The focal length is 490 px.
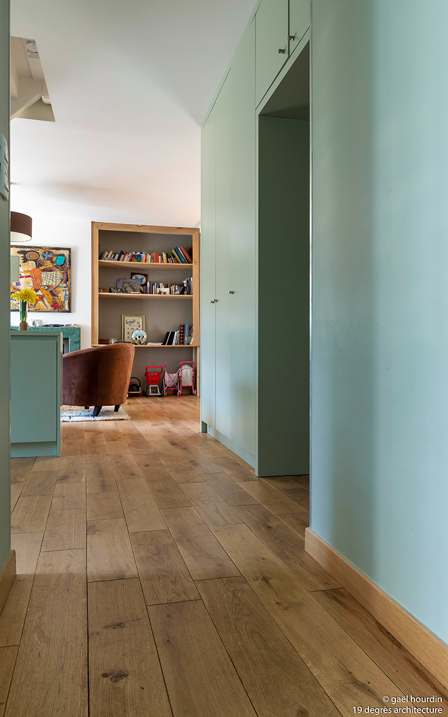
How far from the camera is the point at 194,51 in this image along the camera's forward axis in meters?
3.05

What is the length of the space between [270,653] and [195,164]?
15.6 feet

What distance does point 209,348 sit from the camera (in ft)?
12.6

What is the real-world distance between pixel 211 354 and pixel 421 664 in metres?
2.88

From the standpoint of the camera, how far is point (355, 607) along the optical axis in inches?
50.6

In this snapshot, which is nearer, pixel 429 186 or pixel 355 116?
pixel 429 186

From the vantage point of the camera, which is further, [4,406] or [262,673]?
[4,406]

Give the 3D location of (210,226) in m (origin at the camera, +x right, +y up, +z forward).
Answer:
(-0.11, 1.03, 3.83)

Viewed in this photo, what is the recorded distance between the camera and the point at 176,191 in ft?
19.4

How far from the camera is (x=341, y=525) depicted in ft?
4.70

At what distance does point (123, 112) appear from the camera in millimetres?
3863

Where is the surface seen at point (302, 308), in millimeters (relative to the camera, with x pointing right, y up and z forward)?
(433, 276, 2699)

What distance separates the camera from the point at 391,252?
1187mm

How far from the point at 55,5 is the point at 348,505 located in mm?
2933

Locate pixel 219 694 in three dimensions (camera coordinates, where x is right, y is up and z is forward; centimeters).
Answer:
(-1, -65, 95)

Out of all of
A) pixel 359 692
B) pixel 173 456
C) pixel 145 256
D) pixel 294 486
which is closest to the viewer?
pixel 359 692

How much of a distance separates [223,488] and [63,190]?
4872 mm

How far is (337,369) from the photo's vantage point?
148 cm

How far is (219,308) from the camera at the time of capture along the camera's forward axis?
3.55 meters

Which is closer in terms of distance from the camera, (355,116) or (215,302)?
(355,116)

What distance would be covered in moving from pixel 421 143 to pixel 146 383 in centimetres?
710

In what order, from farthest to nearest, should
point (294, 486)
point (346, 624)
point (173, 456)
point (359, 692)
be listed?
1. point (173, 456)
2. point (294, 486)
3. point (346, 624)
4. point (359, 692)

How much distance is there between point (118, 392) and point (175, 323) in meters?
3.08
